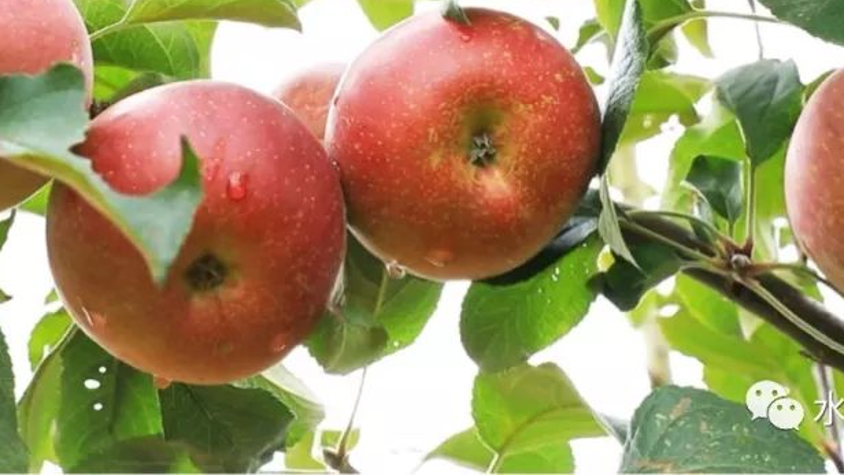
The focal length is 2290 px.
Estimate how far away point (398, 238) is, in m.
0.627
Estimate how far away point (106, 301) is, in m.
0.585
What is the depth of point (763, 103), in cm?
69.5
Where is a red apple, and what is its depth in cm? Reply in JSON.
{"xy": [226, 247], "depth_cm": 58.6}
